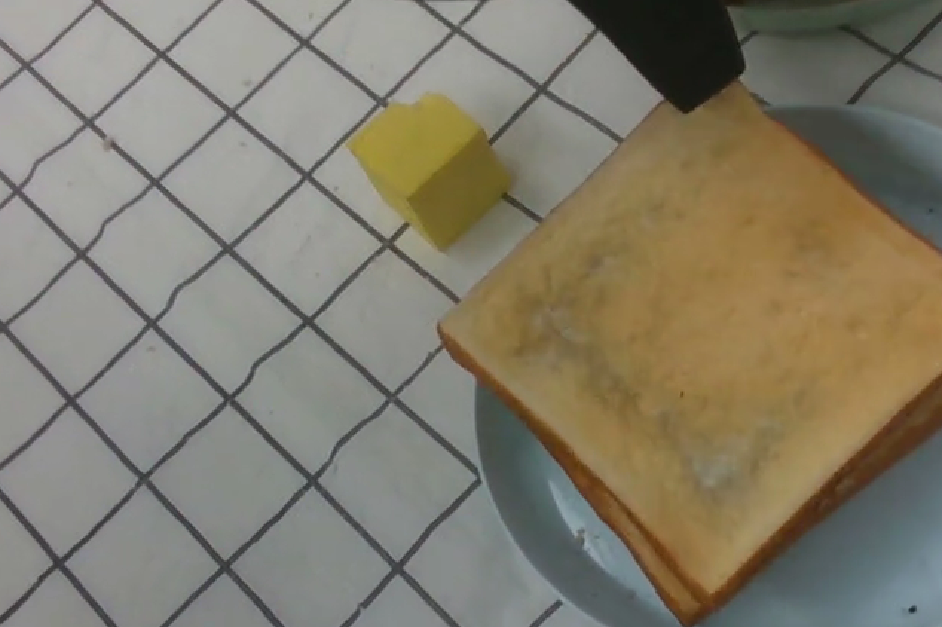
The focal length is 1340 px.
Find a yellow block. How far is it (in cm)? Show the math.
Position in the image: (422, 150)
Opposite edges: (385, 110), (481, 217)
Span in the image = sqrt((481 - 385)^2 + (217 - 110)^2) = 144 px
Physical span: about 4.9 cm
Depth = focal length * physical span / span in the image = 1340 * 4.9 / 144 = 45.6 cm
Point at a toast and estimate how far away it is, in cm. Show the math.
Position in the image: (719, 324)
Opposite edges: (574, 470), (857, 190)
Span in the image = sqrt((857 - 574)^2 + (470 - 190)^2) = 398 px
Physical span: about 11.8 cm
Depth = focal length * physical span / span in the image = 1340 * 11.8 / 398 = 39.7 cm
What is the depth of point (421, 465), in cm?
45.3
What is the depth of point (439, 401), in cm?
46.1
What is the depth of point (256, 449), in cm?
47.5
